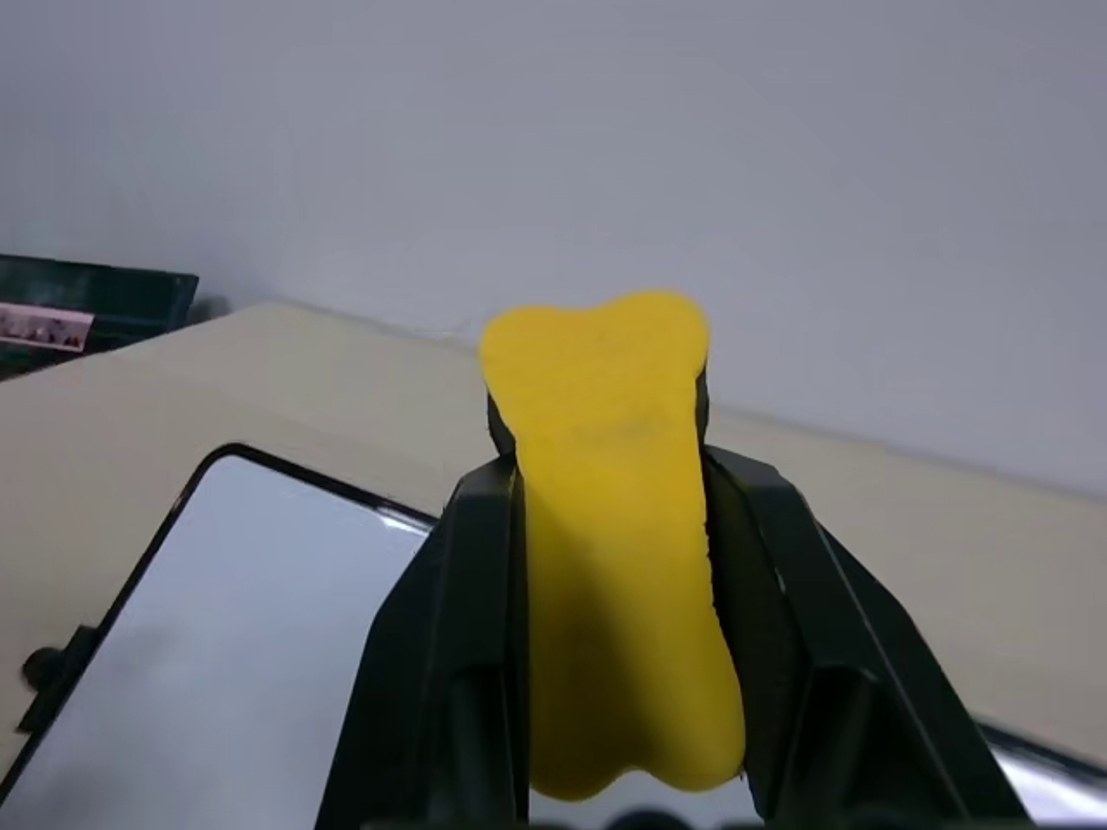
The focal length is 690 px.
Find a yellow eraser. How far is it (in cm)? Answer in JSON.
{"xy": [590, 384], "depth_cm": 9.6}
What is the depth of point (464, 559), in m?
0.069
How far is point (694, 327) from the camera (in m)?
0.102
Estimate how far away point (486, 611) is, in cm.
6.3
